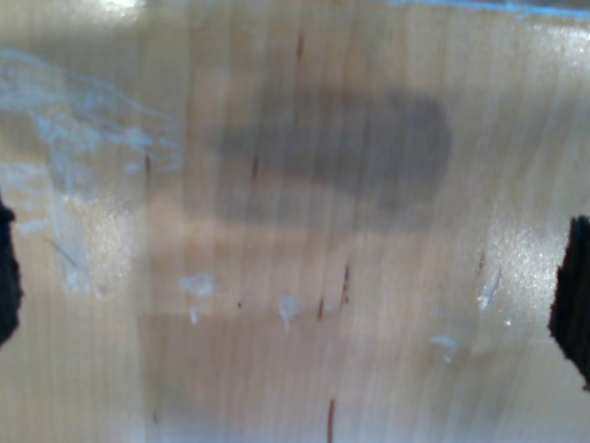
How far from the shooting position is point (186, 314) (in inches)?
4.53

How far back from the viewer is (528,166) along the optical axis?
0.102 meters

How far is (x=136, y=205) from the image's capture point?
0.104 meters

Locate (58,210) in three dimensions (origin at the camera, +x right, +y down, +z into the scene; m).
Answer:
(-0.045, -0.002, 0.104)

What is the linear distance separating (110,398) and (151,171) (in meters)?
0.055

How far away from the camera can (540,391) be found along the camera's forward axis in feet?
0.411

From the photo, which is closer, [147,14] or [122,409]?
[147,14]

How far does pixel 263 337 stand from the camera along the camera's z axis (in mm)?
118

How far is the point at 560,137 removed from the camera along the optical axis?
0.326 feet

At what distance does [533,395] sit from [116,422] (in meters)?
0.094

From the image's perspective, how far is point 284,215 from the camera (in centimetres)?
10.5

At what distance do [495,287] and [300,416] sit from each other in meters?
0.052

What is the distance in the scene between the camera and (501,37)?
92mm

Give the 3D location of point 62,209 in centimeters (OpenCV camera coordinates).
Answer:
(-4.4, -0.2, 10.4)

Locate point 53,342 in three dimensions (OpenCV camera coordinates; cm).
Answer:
(-5.2, 2.6, 11.8)

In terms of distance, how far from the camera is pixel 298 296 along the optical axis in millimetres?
114

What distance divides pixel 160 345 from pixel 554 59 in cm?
9.2

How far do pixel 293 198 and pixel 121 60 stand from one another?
3.8 cm
